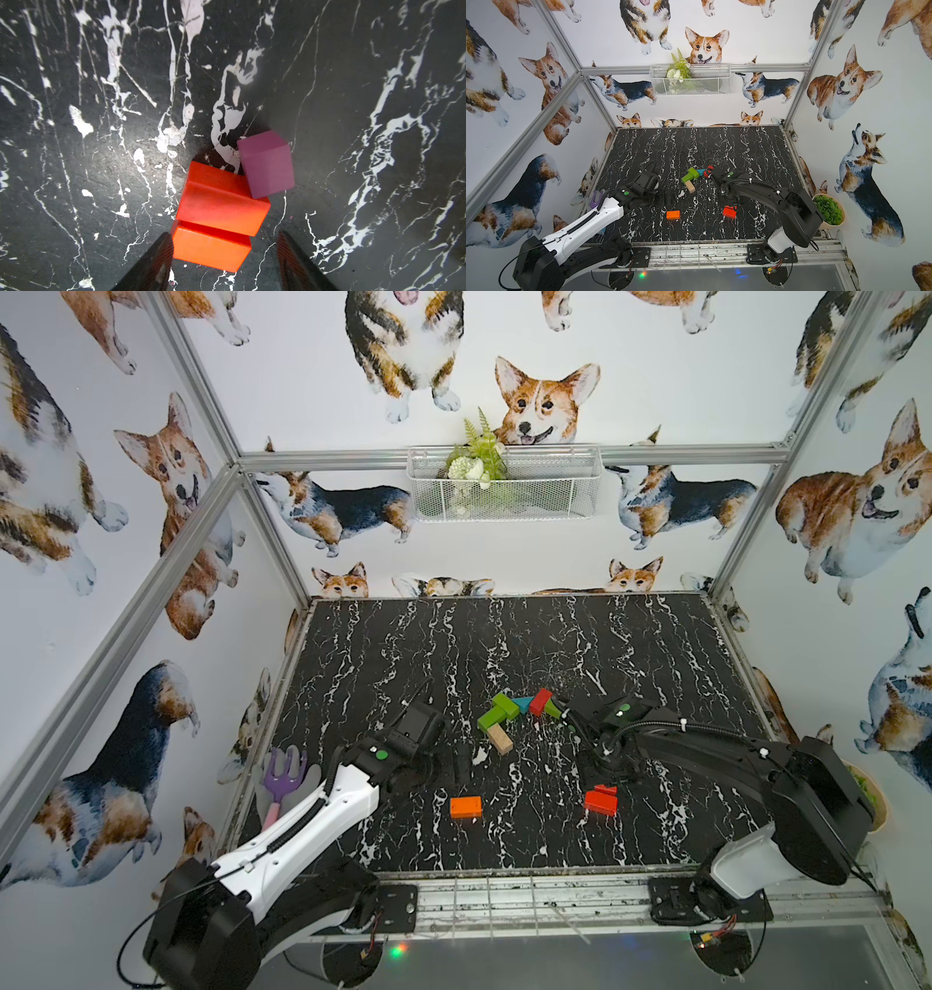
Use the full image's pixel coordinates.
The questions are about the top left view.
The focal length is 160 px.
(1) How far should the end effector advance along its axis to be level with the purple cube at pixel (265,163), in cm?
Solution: Approx. 2.3 cm.
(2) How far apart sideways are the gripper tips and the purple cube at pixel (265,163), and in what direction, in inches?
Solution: About 0.7 in right.
